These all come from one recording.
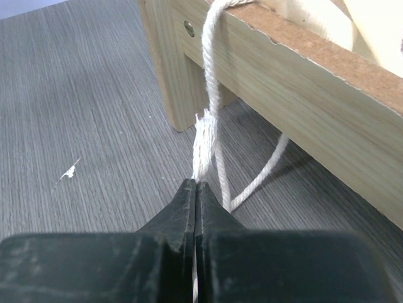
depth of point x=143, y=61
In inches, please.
Seen from the camera, point x=143, y=61 lies at a depth of 11.9 inches.
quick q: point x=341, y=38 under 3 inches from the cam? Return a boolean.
False
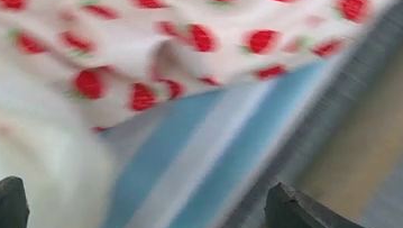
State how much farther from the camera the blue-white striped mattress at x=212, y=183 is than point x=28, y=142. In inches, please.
The front-to-back separation from point x=28, y=142 back to the blue-white striped mattress at x=212, y=183 is 2.8 inches.
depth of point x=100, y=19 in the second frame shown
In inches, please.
Measured from the camera, point x=100, y=19 in the second frame shown is 8.4 inches away.
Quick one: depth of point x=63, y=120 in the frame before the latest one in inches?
The camera sees point x=63, y=120 in the frame before the latest one at a depth of 10.2 inches.
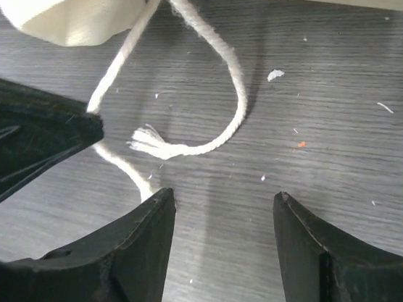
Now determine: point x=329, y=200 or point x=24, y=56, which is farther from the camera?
Of the two, point x=329, y=200 and point x=24, y=56, the farther is point x=24, y=56.
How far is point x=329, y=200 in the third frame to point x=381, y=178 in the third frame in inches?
The distance from point x=329, y=200 in the third frame to point x=381, y=178 in the third frame is 1.1 inches.
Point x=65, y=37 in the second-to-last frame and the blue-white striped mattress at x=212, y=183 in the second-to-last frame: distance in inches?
In the real scene, point x=65, y=37 in the second-to-last frame and the blue-white striped mattress at x=212, y=183 in the second-to-last frame are separated by 4.3 inches, point to point.
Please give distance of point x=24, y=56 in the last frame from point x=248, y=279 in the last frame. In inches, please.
The distance of point x=24, y=56 in the last frame from point x=248, y=279 in the last frame is about 10.4 inches.
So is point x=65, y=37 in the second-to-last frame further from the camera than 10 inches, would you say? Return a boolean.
False
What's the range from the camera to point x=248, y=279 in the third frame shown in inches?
The depth of point x=248, y=279 in the third frame shown is 7.0 inches.
